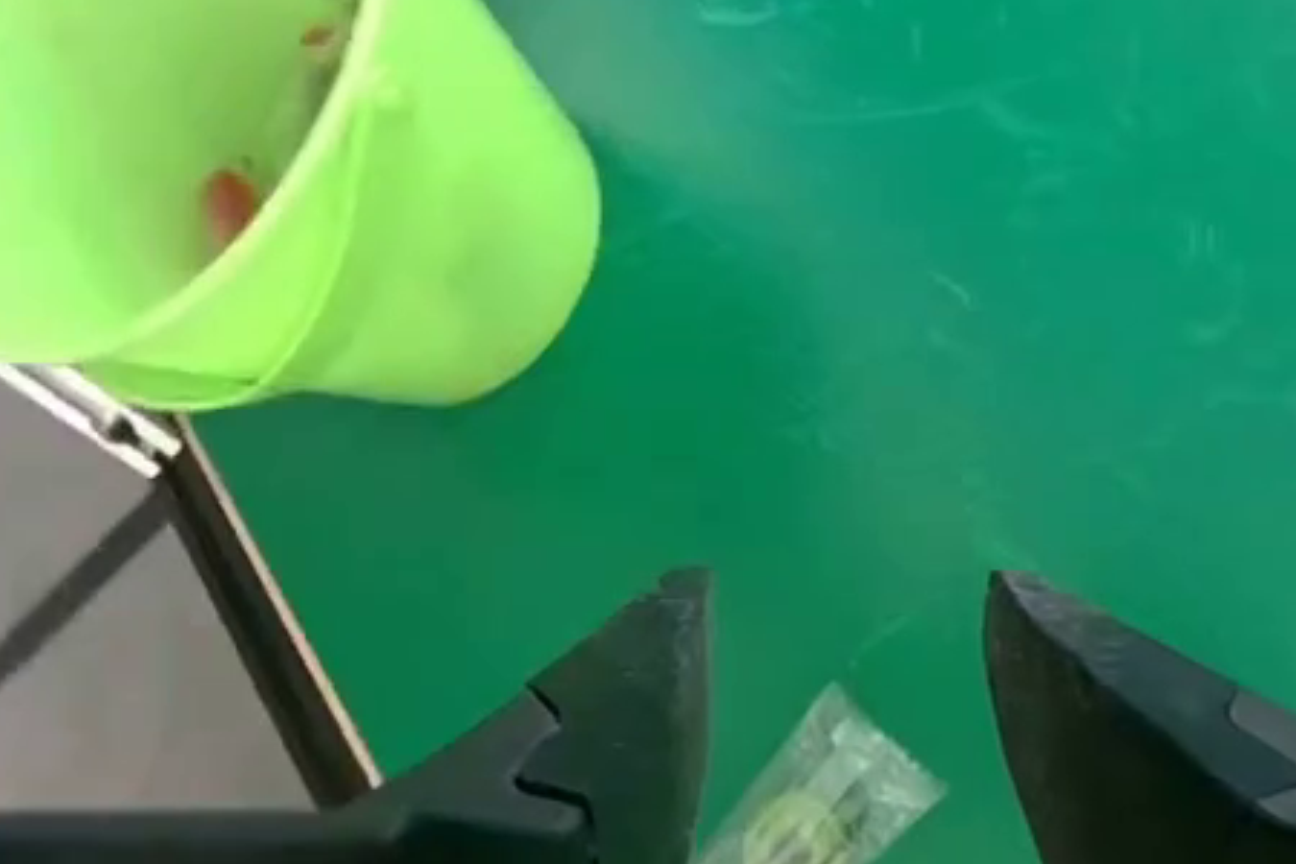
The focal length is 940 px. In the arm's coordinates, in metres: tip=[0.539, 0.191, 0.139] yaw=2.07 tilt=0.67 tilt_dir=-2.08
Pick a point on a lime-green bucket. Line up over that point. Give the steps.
Lime-green bucket: at (108, 76)
Going straight down, the gripper lands at: (1039, 637)
Gap right in the picture ≈ -0.227 m
Gap up in the picture ≈ 0.148 m
Picture right, in the arm's axes = (cos(yaw), sin(yaw)) = (cos(2.07), sin(2.07)) = (-0.479, 0.878)
Picture up, in the arm's axes = (-sin(yaw), cos(yaw)) = (-0.878, -0.479)
Move = gap right × picture right + gap up × picture up = -0.227 × (-0.479, 0.878) + 0.148 × (-0.878, -0.479) = (-0.021, -0.270) m
Target = tip + move = (0.539, 0.191) + (-0.021, -0.270) = (0.518, -0.079) m
Distance to move = √((-0.021)² + (-0.270)²) = 0.271 m
Lined up to begin with (within 0.02 m)? 0.271 ≥ 0.02, so no
